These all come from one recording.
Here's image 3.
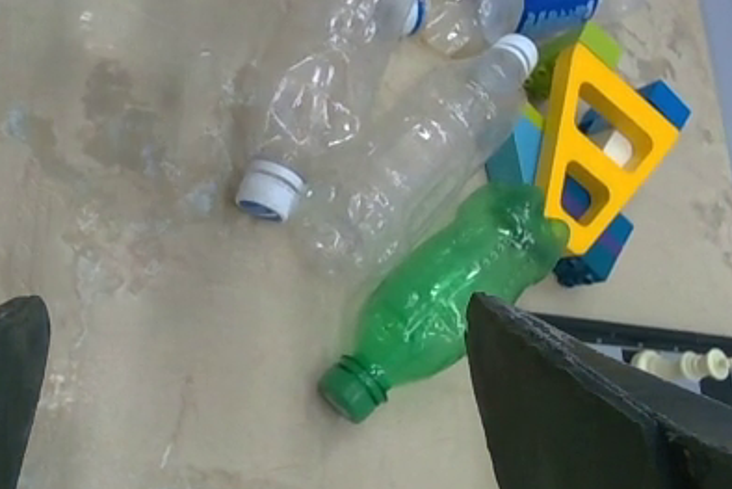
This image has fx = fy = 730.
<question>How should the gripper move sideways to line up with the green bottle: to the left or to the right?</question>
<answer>right</answer>
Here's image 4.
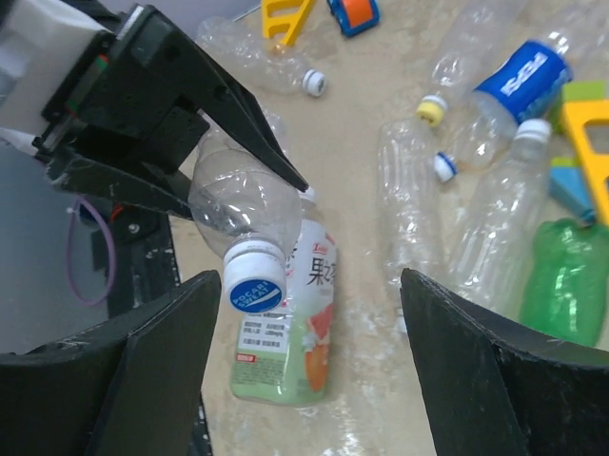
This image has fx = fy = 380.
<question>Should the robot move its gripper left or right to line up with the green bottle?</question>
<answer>right</answer>
